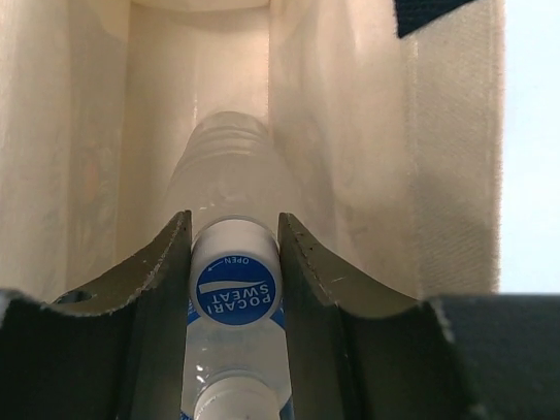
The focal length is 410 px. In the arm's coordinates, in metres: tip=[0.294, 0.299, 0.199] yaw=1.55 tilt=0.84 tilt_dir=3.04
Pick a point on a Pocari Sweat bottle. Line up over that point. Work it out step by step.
Pocari Sweat bottle: pixel (238, 293)
Going straight down, the gripper lands at: (236, 221)
Error right in the image ≈ -0.002 m
Error up in the image ≈ -0.019 m
Image right, in the arm's axes = (cos(yaw), sin(yaw)) = (cos(1.55), sin(1.55)) = (0.021, 1.000)
Image up, in the arm's axes = (-sin(yaw), cos(yaw)) = (-1.000, 0.021)
Move = error right × image right + error up × image up = -0.002 × (0.021, 1.000) + (-0.019) × (-1.000, 0.021) = (0.019, -0.002) m
Target = tip + move = (0.294, 0.299) + (0.019, -0.002) = (0.313, 0.297) m
Distance to move = √(0.019² + (-0.002)²) = 0.019 m
Lined up already (within 0.02 m)? 0.019 < 0.02, so yes
